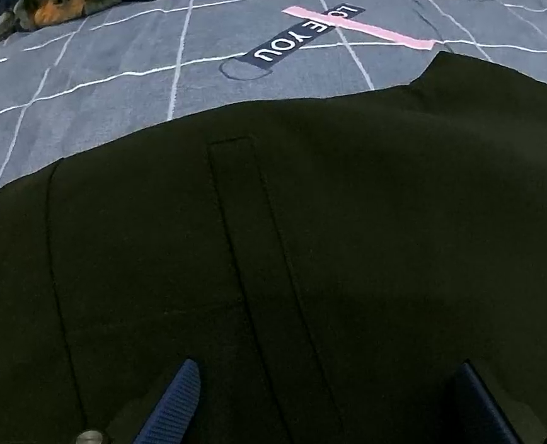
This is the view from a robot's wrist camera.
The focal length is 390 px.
Q1. camera to the blue bedsheet @ column 85, row 95 distance pls
A1. 0.247 meters.

Q2. quick q: the black pants @ column 387, row 233 under 0.2 meters from the cam? Yes or no?
A2. Yes.

Q3. Calculate the distance from the black pants @ column 387, row 233 to the spot at pixel column 236, row 139.
A3. 0.068 meters.

Q4. quick q: the spot at pixel column 408, row 427 under 0.14 meters from the cam? Yes or no?
A4. Yes.

Q5. is the spot at pixel column 540, row 296 nearer to camera compared to the spot at pixel column 312, row 84
Yes or no?
A5. Yes.

Q6. distance from the spot at pixel column 353, row 82 to the spot at pixel column 312, row 84?
A6. 0.027 meters.

